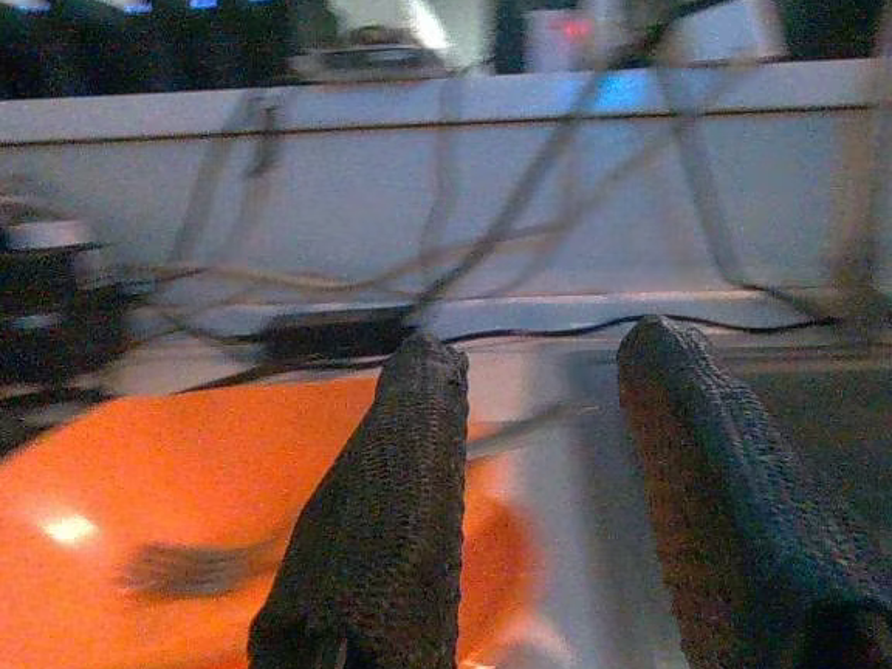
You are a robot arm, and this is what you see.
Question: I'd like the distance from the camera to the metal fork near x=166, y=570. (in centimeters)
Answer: Approximately 24.4 centimeters

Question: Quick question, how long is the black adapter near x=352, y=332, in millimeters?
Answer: Approximately 128 millimeters

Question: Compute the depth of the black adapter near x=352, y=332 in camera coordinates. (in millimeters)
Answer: Approximately 524 millimeters

